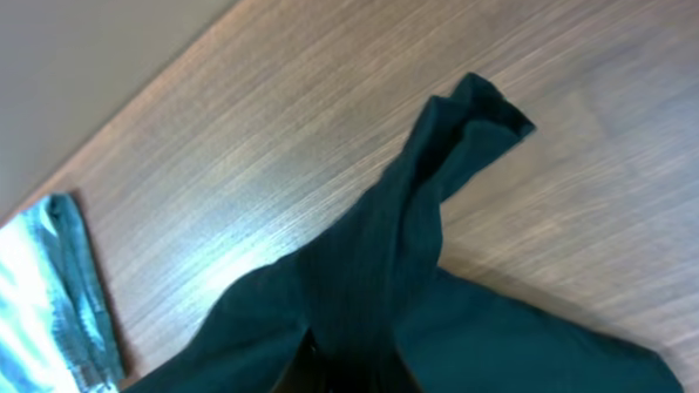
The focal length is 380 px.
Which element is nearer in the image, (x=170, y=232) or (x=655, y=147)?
(x=655, y=147)

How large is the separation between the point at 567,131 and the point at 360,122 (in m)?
0.19

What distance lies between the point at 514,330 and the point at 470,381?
61 mm

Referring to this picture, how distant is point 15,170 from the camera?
457mm

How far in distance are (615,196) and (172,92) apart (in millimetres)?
470

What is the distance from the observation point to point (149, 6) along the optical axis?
1.163 feet

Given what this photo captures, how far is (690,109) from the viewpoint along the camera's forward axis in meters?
0.30

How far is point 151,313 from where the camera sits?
1.521 ft

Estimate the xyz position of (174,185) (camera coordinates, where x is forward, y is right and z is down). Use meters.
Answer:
(0.452, -0.208, -0.013)

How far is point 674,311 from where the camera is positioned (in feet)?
1.00

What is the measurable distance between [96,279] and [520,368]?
502mm

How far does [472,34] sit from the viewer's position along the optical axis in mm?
350

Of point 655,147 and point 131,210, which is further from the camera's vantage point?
point 131,210

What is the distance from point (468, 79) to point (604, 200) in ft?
0.52

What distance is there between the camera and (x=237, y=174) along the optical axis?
42.6 cm

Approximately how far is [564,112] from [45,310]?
62.0cm

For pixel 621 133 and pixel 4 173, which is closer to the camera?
pixel 621 133

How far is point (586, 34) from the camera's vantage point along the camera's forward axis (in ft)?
1.05

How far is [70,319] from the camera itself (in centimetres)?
45.7

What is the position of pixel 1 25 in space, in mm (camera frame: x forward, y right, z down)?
(294, -269, -133)

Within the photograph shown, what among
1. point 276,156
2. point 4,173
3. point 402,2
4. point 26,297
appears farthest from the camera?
point 26,297

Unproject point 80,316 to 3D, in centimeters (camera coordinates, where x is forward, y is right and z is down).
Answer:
(46.4, -32.9, 14.6)

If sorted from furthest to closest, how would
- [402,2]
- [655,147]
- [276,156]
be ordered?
[276,156], [402,2], [655,147]
